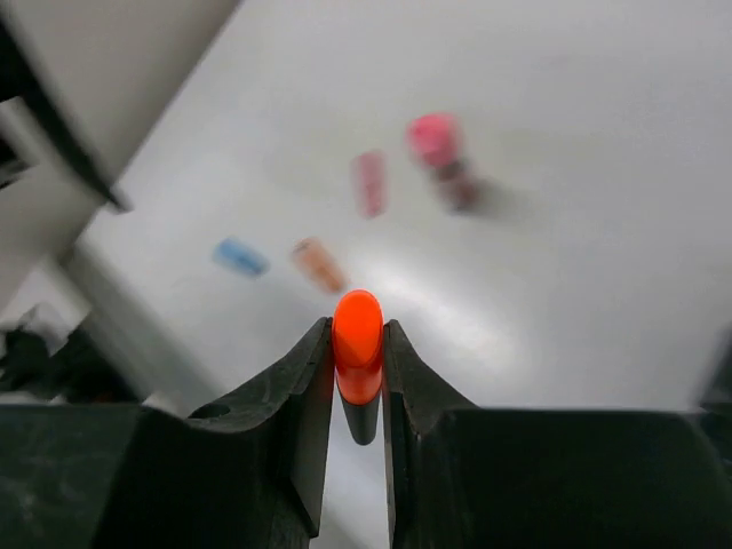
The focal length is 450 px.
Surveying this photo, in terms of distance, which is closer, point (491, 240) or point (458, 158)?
point (458, 158)

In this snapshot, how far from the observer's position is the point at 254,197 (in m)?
0.629

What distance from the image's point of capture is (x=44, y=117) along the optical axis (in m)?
0.254

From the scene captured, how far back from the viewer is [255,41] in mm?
730

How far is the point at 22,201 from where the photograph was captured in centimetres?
72.9

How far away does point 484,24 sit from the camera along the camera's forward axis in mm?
563

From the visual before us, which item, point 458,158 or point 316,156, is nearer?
point 458,158

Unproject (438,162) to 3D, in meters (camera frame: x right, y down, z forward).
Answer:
(0.058, -0.100, 0.414)

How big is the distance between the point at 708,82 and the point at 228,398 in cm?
54.5

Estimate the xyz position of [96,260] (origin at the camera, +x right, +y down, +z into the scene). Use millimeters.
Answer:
(-456, -18, 727)

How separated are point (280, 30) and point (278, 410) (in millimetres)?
770

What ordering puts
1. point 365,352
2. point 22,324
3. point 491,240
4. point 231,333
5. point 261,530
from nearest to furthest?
point 261,530, point 365,352, point 491,240, point 231,333, point 22,324

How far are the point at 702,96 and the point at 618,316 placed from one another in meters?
0.237

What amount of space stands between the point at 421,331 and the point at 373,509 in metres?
0.184

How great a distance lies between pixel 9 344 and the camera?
533 millimetres

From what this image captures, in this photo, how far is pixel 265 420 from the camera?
6.7 centimetres

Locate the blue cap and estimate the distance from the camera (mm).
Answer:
(241, 257), 597 mm

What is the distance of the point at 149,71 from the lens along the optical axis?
782 mm
